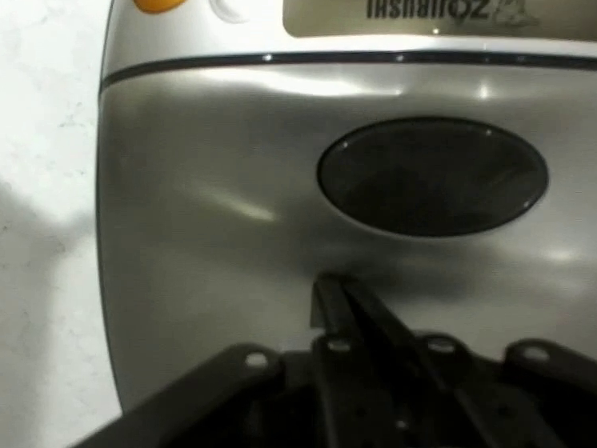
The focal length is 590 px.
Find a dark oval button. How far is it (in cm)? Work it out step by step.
Position in the image: (434, 177)
Edges: (318, 177), (548, 177)
Size in pixels = 548 − 318 = 230 px
Real size ≈ 6.2 cm
Depth = focal length × real size / size in pixels = 590 × 6.2 / 230 = 15.9 cm
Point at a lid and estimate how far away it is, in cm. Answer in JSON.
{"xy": [204, 270], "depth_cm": 19.4}
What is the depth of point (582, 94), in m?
0.149
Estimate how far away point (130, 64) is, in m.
0.172
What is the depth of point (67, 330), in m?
0.469
